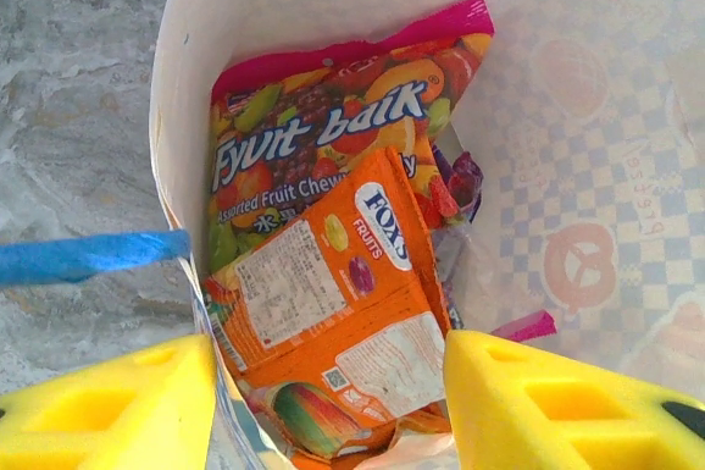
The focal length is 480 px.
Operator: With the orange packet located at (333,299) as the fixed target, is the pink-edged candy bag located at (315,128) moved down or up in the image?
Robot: down
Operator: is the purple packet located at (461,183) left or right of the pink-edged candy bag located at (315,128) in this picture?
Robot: right
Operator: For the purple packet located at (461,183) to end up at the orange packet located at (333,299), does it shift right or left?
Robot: left
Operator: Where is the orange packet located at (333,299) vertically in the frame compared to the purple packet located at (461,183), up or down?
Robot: down
